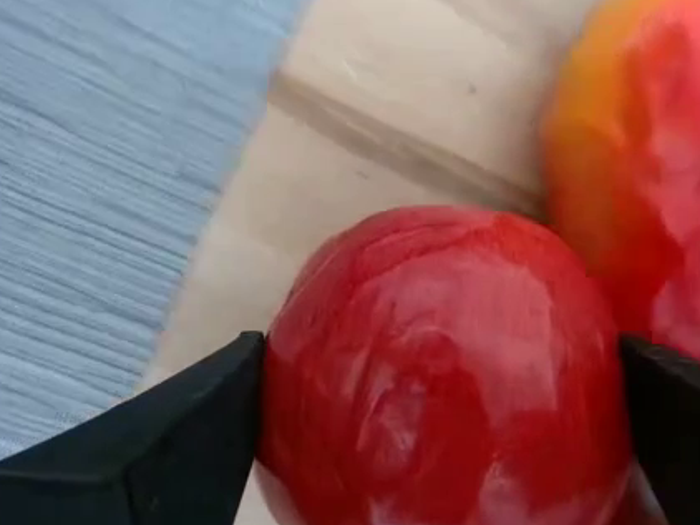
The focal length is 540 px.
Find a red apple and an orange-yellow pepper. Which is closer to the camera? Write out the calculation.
Red apple: at (445, 451), depth ≈ 8.1 cm
Orange-yellow pepper: at (667, 138), depth ≈ 12.8 cm
Depths: 8.1 < 12.8
Answer: red apple
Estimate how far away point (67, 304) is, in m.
0.150
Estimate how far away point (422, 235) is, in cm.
9.3
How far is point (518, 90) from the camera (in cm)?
17.2
